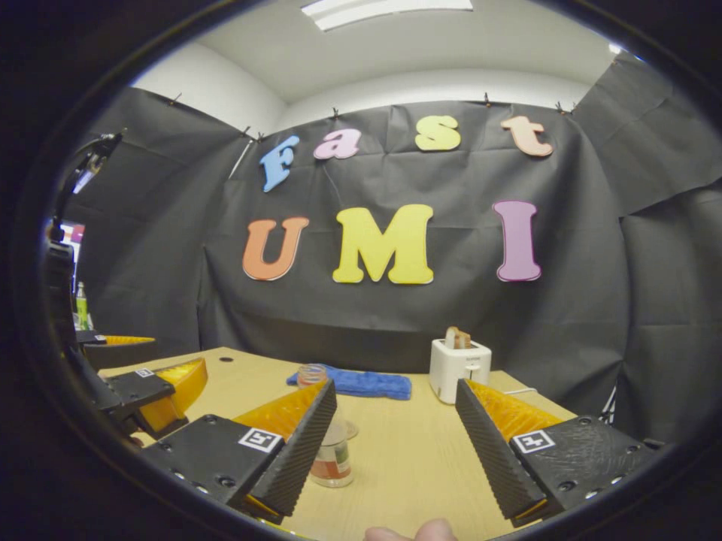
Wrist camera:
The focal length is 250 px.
The depth of pixel 601,222 is 522 mm.
Relative to the camera, pixel 535,260 sits at a depth of 626 mm.
Looking at pixel 317,232 and pixel 447,378, what sits nearer the lens is pixel 447,378.
Of pixel 368,169 and pixel 363,283, the one sitting further away is pixel 368,169.
The image puts pixel 483,104 at a depth of 874 mm.
